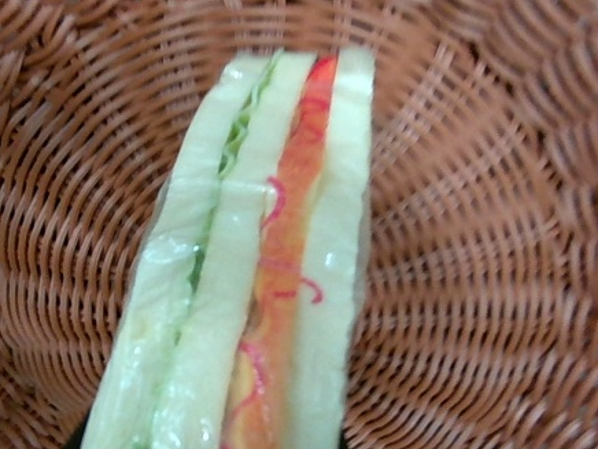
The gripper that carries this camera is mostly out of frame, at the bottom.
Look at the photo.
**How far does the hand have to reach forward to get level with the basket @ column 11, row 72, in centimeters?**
3.3

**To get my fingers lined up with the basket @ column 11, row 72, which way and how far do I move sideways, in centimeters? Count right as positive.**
-6.9

